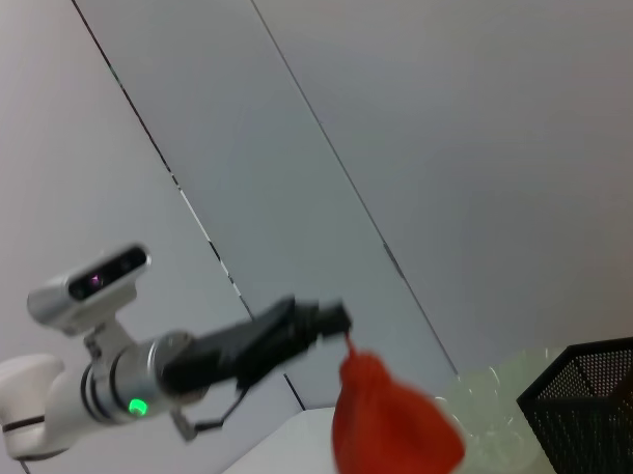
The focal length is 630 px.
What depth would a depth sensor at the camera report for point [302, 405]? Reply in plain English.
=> The distance between the lens and point [302, 405] is 1091 millimeters.
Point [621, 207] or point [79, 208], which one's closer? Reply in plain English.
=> Looking at point [79, 208] and point [621, 207], what sits nearer the lens is point [621, 207].
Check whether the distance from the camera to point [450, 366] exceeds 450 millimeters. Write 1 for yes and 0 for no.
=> 1
